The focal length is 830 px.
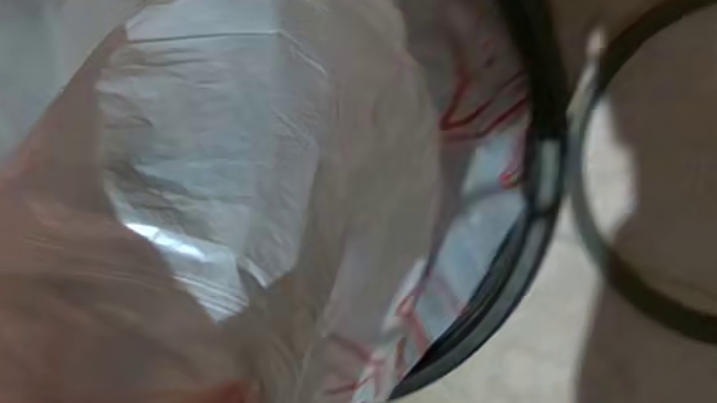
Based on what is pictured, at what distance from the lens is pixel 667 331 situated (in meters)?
0.610

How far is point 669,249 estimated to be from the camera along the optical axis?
23.25 inches

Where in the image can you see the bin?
(529, 41)

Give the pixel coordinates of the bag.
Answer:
(186, 144)

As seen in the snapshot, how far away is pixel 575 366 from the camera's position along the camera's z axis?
2.117 feet

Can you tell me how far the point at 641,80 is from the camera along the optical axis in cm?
55.3

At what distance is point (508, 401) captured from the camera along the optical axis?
26.76 inches

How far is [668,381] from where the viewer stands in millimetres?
625

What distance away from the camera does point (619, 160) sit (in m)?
0.580
